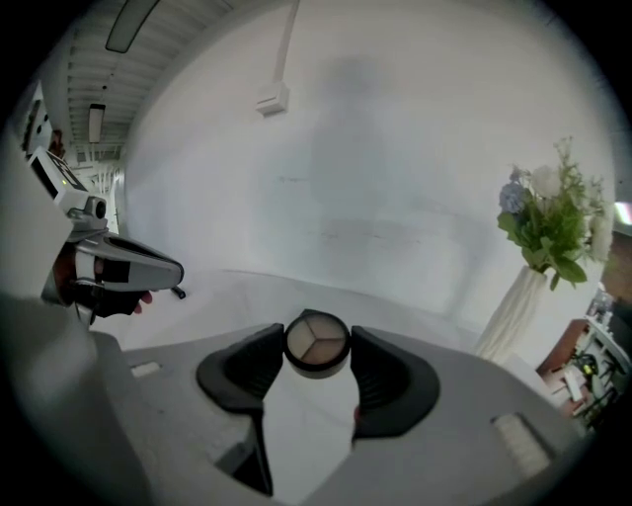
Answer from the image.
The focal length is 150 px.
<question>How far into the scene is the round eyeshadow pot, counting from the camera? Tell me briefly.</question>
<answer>Around 9.4 cm.</answer>
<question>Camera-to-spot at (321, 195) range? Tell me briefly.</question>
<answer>38.6 cm, roughly.</answer>
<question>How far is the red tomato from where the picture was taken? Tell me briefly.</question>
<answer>This photo doesn't show any red tomato.</answer>
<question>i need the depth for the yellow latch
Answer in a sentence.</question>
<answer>This image doesn't seem to have a yellow latch in it.</answer>
